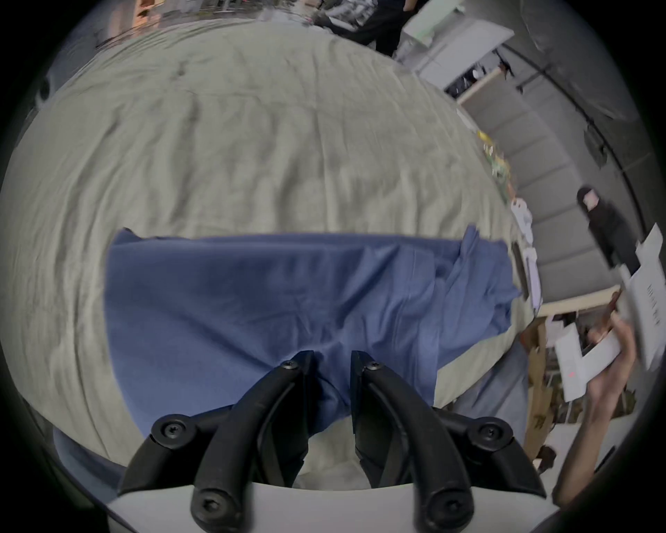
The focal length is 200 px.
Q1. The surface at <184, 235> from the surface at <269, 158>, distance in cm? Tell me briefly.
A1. Close to 9.5 cm.

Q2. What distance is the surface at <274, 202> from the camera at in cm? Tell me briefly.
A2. Somewhere near 14.1 cm.

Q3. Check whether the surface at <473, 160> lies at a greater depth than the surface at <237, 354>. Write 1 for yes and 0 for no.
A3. 1

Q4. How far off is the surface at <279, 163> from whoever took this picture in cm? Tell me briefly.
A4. Roughly 15.0 cm from the viewpoint.

